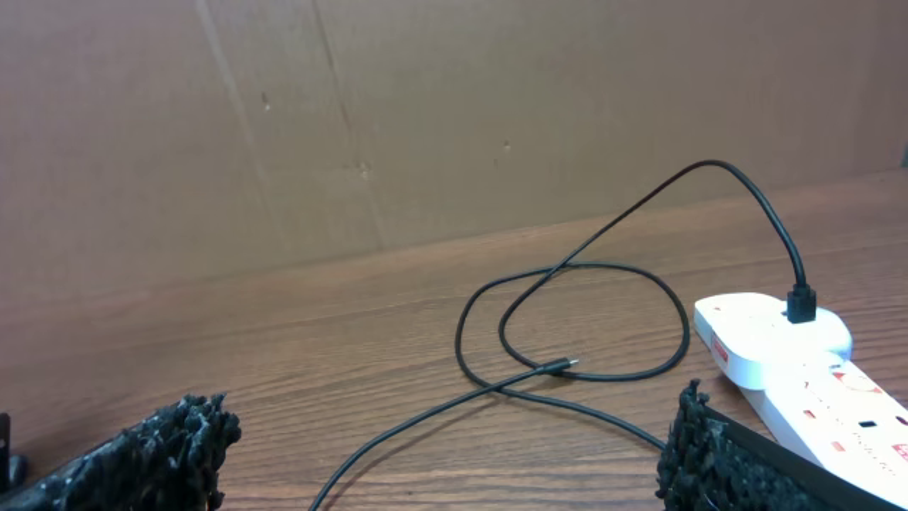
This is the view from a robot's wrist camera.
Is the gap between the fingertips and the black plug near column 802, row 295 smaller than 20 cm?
nope

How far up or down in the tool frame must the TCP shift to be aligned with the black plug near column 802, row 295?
6.5 cm down

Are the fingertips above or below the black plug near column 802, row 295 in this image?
below

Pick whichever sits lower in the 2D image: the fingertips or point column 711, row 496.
point column 711, row 496

